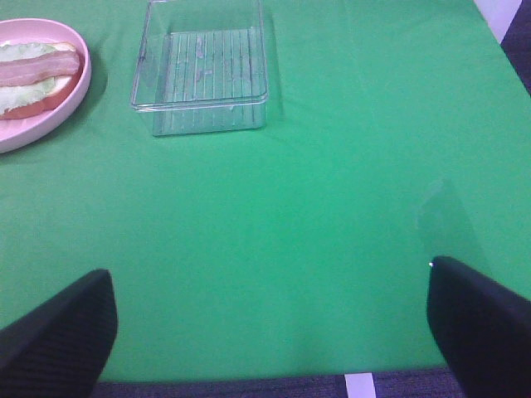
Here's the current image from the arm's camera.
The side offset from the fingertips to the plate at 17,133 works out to 234 mm to the left.
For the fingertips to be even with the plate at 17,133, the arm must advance 300 mm.
